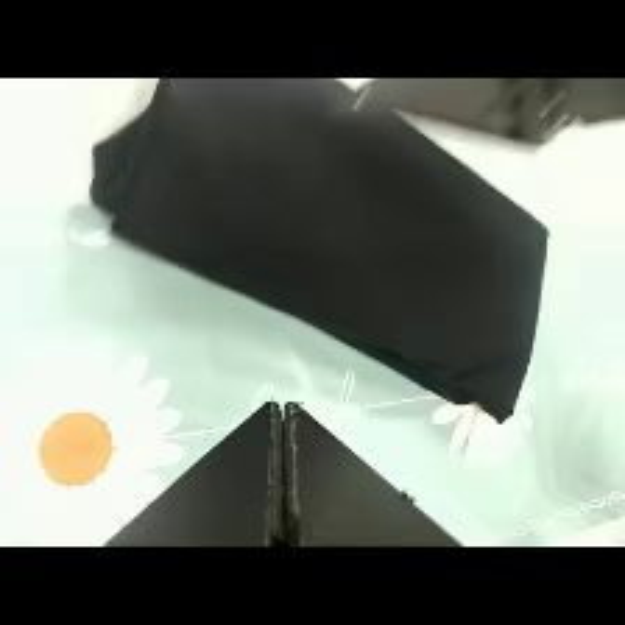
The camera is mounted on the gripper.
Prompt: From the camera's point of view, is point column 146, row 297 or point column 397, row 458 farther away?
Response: point column 397, row 458

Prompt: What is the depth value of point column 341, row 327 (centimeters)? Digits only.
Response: 45

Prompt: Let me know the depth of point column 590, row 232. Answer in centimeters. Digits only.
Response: 61

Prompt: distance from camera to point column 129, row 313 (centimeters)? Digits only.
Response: 37

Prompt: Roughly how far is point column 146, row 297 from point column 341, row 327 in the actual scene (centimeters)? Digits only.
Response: 14

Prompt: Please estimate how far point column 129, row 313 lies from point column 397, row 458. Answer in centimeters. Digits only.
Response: 22

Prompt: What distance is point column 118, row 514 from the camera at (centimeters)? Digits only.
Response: 36

